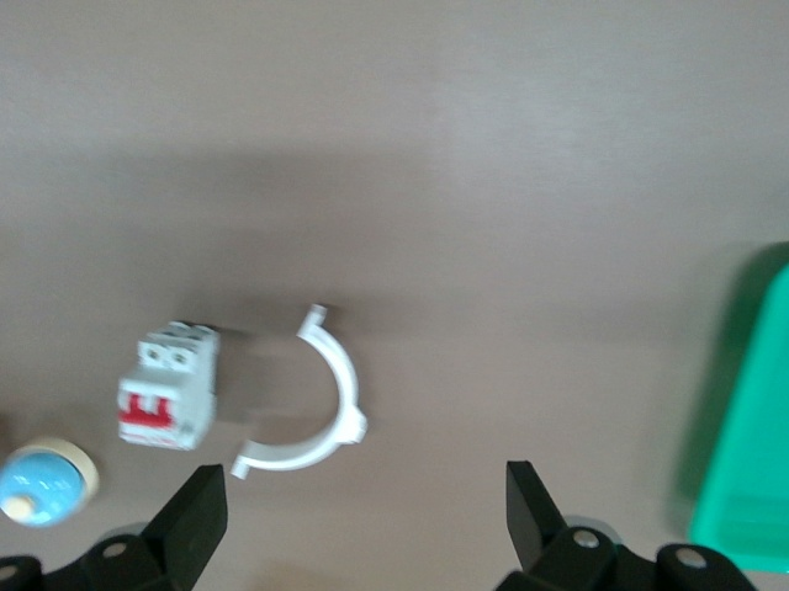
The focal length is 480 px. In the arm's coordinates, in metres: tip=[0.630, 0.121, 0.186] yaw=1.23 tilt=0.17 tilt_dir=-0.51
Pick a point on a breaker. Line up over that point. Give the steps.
Breaker: at (168, 384)
Going straight down, the gripper lands at: (386, 307)
Error right in the picture ~ -0.137 m
Error up in the picture ~ -0.033 m
Picture right, in the arm's axes = (cos(yaw), sin(yaw)) = (cos(1.23), sin(1.23)) = (0.334, 0.942)
Picture up, in the arm's axes = (-sin(yaw), cos(yaw)) = (-0.942, 0.334)
Move = error right * picture right + error up * picture up = -0.137 * (0.334, 0.942) + (-0.033) * (-0.942, 0.334) = (-0.015, -0.140) m
New position = tip + move = (0.630, 0.121) + (-0.015, -0.140) = (0.615, -0.019) m
Length of the move = sqrt((-0.015)**2 + (-0.140)**2) = 0.141 m
Already lined up (within 0.02 m)? 0.141 >= 0.02, so no
